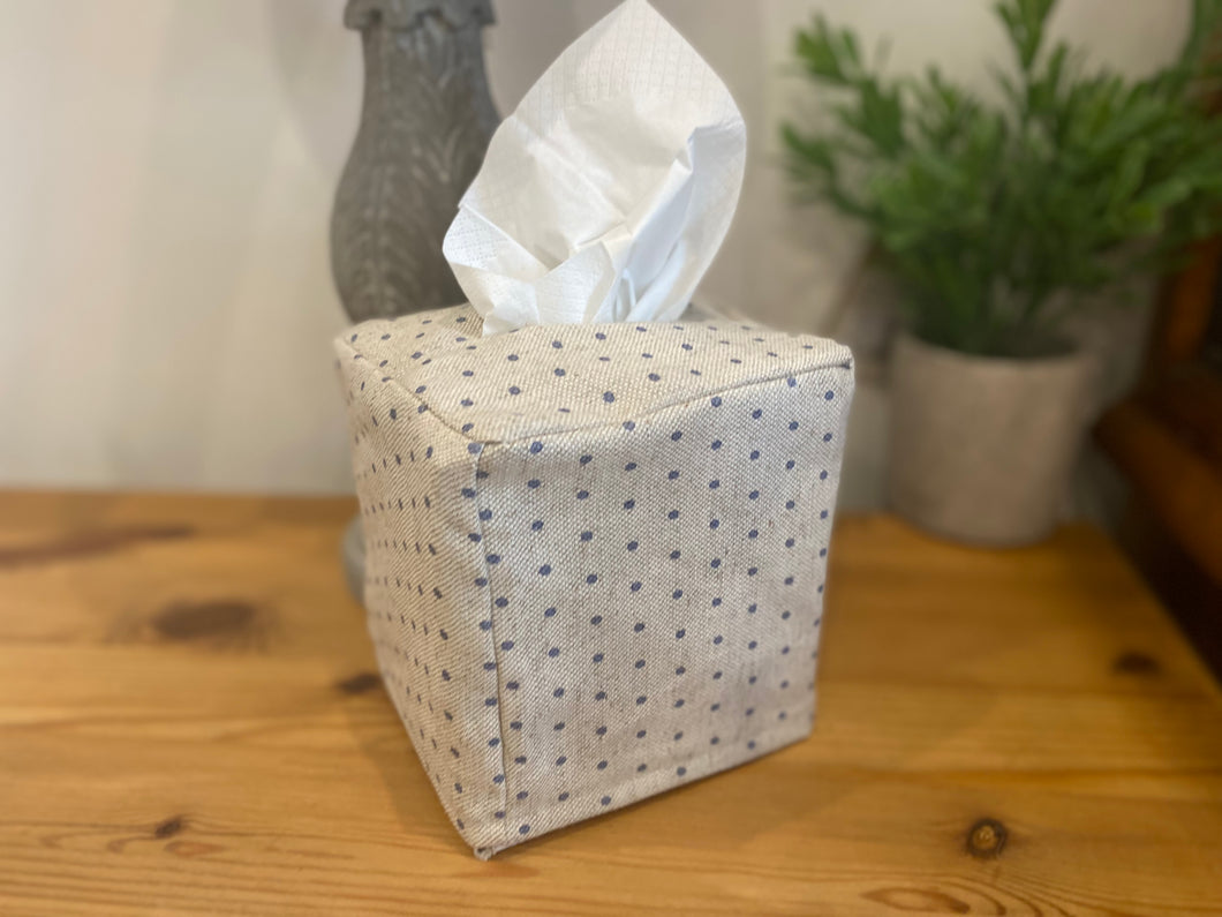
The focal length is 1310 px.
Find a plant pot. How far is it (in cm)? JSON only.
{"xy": [983, 442], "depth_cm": 57.4}
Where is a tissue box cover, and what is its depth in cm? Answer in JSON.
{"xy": [590, 550], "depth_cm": 38.5}
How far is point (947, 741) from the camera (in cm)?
46.6
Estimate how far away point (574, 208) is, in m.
0.429
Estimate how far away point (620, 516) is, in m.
0.385
